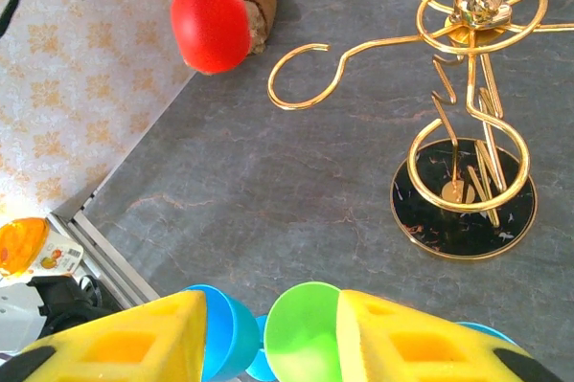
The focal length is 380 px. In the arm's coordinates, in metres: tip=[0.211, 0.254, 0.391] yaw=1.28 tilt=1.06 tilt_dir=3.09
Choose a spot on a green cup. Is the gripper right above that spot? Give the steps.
Green cup: pixel (302, 354)
Going straight down, the gripper lands at: (413, 374)
Error right in the picture ≈ -0.085 m
Error up in the picture ≈ 0.014 m
Picture right, in the arm's axes = (cos(yaw), sin(yaw)) = (cos(1.28), sin(1.28)) = (0.287, 0.958)
Picture up, in the arm's axes = (-sin(yaw), cos(yaw)) = (-0.958, 0.287)
Move = error right × picture right + error up × picture up = -0.085 × (0.287, 0.958) + 0.014 × (-0.958, 0.287) = (-0.038, -0.077) m
New position = tip + move = (0.211, 0.254) + (-0.038, -0.077) = (0.173, 0.177) m
Distance to move = √((-0.038)² + (-0.077)²) = 0.086 m
Lined up (within 0.02 m)? 0.086 ≥ 0.02, so no
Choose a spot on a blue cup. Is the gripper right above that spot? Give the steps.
Blue cup: pixel (230, 364)
Going straight down, the gripper lands at: (413, 374)
Error right in the picture ≈ -0.133 m
Error up in the picture ≈ 0.005 m
Picture right, in the arm's axes = (cos(yaw), sin(yaw)) = (cos(1.28), sin(1.28)) = (0.287, 0.958)
Picture up, in the arm's axes = (-sin(yaw), cos(yaw)) = (-0.958, 0.287)
Move = error right × picture right + error up × picture up = -0.133 × (0.287, 0.958) + 0.005 × (-0.958, 0.287) = (-0.043, -0.126) m
New position = tip + move = (0.211, 0.254) + (-0.043, -0.126) = (0.168, 0.128) m
Distance to move = √((-0.043)² + (-0.126)²) = 0.133 m
Lined up (within 0.02 m)? 0.133 ≥ 0.02, so no
